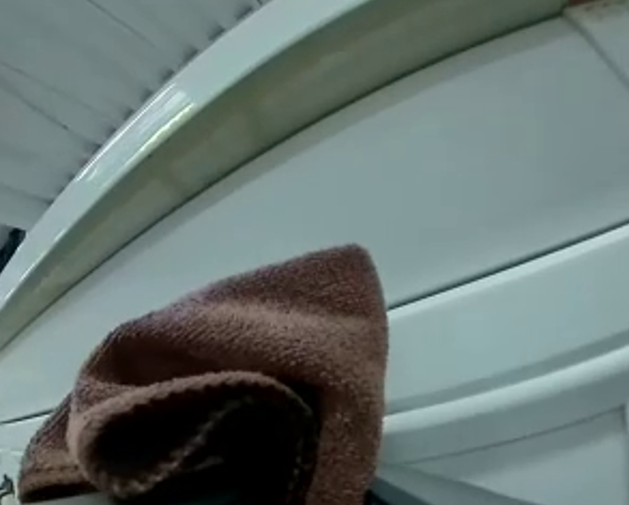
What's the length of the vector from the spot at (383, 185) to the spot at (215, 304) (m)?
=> 0.079
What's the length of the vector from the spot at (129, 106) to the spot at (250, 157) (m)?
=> 2.990
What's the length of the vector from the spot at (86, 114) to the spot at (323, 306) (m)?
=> 3.240
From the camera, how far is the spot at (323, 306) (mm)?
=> 90
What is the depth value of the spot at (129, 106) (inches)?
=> 96.7
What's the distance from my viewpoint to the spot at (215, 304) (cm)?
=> 9.3
